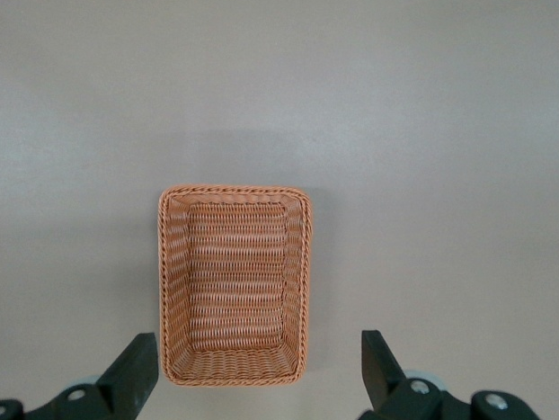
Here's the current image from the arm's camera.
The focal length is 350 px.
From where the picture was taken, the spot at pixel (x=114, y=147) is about 598 millimeters away.
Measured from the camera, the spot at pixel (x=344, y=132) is 606 millimeters away.
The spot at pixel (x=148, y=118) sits 593 millimeters from the camera.
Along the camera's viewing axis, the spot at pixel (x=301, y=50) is 586 millimeters out.
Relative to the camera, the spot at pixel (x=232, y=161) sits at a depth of 607 millimeters.
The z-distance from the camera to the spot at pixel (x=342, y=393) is 665 millimeters.
